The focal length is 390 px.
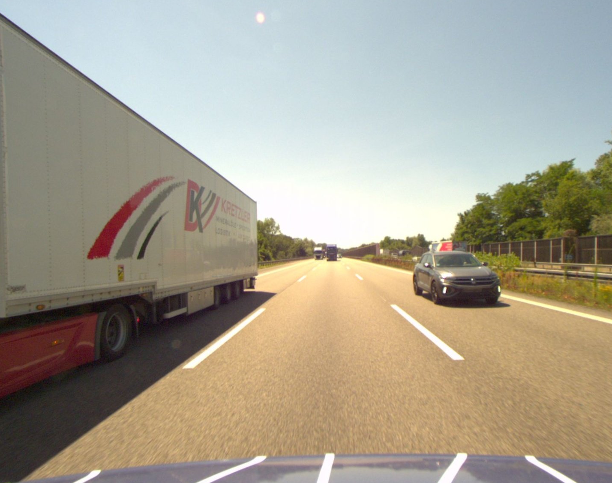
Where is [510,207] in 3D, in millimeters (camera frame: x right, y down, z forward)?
(34771, -5604, 64095)

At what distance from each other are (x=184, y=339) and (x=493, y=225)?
238 ft

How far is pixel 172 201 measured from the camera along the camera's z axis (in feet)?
27.3

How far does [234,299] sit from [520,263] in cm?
1320

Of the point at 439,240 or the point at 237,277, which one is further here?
the point at 439,240

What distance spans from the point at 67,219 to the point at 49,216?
1.14 feet

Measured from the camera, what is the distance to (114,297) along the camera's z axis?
5.92m

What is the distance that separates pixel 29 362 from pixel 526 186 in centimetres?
6985

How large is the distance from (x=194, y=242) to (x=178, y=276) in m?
1.31

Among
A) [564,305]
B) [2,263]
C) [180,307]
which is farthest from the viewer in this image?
[564,305]

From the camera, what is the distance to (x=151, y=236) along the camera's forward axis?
729 centimetres

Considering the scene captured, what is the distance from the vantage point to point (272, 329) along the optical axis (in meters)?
8.63

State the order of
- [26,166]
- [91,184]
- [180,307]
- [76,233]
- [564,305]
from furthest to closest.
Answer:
1. [564,305]
2. [180,307]
3. [91,184]
4. [76,233]
5. [26,166]

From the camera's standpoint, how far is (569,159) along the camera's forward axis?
60820mm

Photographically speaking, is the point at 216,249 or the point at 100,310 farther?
the point at 216,249

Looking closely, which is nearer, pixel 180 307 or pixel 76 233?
pixel 76 233

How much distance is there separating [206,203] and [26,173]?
6114 millimetres

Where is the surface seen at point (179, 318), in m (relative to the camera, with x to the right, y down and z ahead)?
(-2.65, 1.66, 8.46)

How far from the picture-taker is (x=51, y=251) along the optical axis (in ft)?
15.5

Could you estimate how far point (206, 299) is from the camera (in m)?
10.2

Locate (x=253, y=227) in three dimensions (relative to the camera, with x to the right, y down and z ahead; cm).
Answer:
(-213, -55, 1643)

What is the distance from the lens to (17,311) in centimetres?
423

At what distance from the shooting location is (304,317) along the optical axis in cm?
1035
